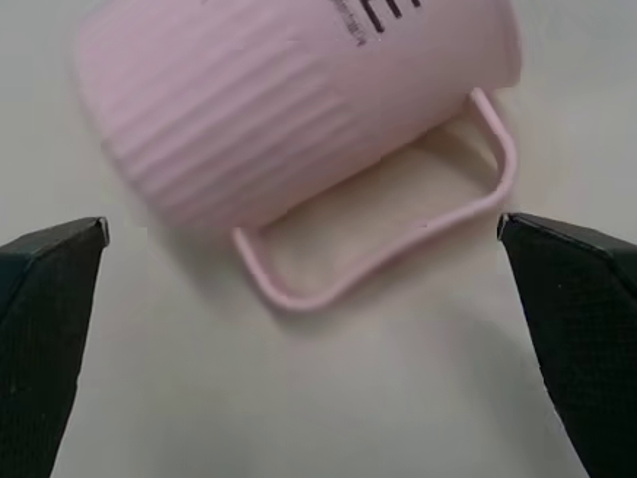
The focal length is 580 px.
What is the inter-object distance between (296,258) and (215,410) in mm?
47

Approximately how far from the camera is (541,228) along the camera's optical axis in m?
0.092

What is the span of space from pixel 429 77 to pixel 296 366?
0.264ft

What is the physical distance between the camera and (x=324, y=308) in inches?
6.19

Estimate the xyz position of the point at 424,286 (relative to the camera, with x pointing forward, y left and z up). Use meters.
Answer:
(0.149, -0.027, -0.012)

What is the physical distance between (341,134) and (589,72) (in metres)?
0.073

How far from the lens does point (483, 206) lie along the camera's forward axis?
0.465 ft

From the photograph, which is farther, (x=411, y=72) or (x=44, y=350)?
(x=411, y=72)

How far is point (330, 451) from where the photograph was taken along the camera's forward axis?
5.67 inches

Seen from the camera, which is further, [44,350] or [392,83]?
[392,83]

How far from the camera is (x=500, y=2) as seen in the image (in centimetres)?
12.9

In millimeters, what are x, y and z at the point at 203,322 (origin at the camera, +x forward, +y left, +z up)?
(167, 34, -24)

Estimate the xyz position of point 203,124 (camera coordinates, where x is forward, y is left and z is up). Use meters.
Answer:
(0.134, 0.027, 0.027)

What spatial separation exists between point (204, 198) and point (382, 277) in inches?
2.00

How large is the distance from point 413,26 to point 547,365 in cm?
7.6

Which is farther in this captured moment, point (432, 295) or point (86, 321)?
point (432, 295)

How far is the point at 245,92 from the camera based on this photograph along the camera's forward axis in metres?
0.130

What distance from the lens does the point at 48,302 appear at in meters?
0.074

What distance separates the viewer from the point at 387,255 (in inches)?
5.88

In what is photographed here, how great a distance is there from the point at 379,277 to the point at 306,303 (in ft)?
0.067

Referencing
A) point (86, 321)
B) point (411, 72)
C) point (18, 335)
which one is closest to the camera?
point (18, 335)

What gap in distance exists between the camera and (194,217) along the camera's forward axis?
145 mm

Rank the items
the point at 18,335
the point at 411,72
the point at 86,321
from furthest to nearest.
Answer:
the point at 411,72 → the point at 86,321 → the point at 18,335
